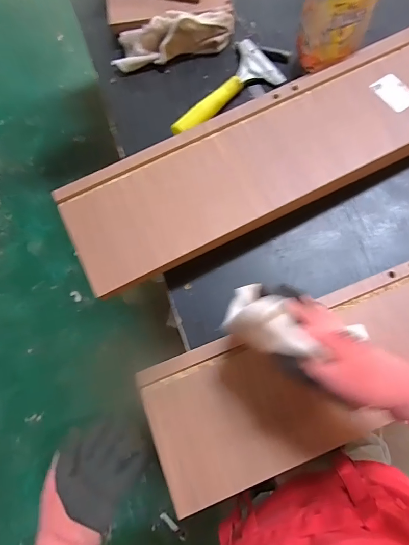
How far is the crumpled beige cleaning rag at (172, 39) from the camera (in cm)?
58.6
